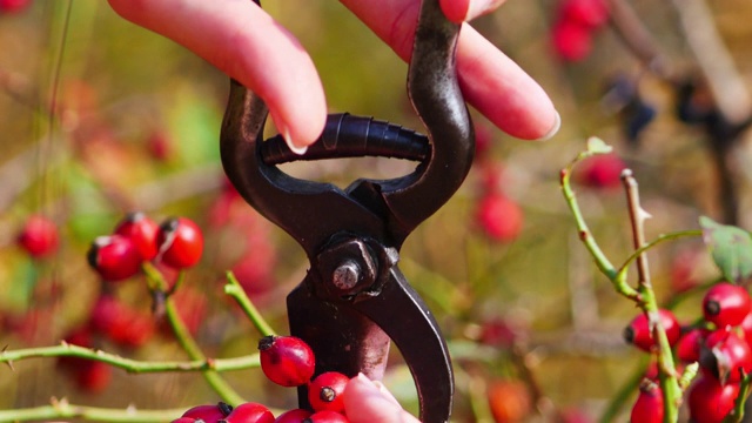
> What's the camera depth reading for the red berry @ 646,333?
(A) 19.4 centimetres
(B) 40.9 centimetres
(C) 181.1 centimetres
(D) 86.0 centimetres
(B)
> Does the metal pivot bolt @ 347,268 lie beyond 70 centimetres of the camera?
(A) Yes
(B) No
(B)
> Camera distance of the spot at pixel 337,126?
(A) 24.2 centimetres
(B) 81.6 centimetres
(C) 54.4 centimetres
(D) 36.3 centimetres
(D)
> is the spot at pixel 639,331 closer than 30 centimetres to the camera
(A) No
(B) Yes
(A)
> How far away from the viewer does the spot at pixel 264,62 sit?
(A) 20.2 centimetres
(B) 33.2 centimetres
(B)
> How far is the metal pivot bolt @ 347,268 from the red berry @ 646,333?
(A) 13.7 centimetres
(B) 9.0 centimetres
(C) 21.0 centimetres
(B)
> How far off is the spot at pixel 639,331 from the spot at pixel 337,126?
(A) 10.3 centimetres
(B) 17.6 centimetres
(A)
